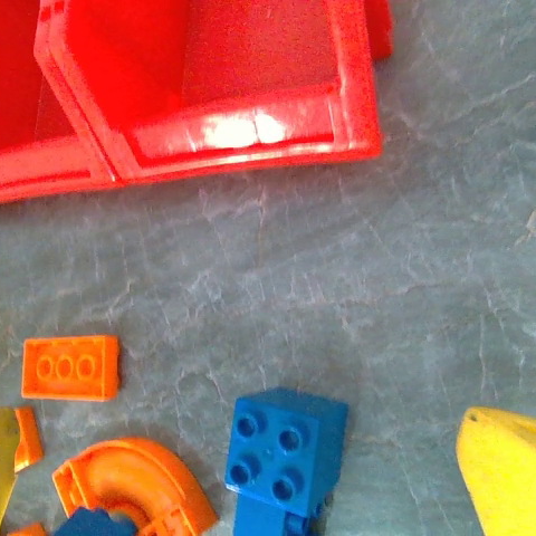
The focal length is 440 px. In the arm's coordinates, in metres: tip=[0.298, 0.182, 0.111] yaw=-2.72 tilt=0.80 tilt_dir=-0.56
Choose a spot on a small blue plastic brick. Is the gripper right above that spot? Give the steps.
Small blue plastic brick: at (97, 516)
Going straight down, the gripper lands at: (358, 390)
Offset right in the picture ≈ -0.112 m
Offset up in the picture ≈ -0.057 m
Picture right, in the arm's axes = (cos(yaw), sin(yaw)) = (cos(-2.72), sin(-2.72)) = (-0.912, -0.409)
Picture up, in the arm's axes = (-sin(yaw), cos(yaw)) = (0.409, -0.912)
Move = offset right · picture right + offset up · picture up = -0.112 · (-0.912, -0.409) + (-0.057) · (0.409, -0.912) = (0.079, 0.098) m
Goal = tip + move = (0.298, 0.182) + (0.079, 0.098) = (0.377, 0.280) m
Length of the move = √(0.079² + 0.098²) = 0.126 m
Lined up (within 0.02 m)? 0.126 ≥ 0.02, so no
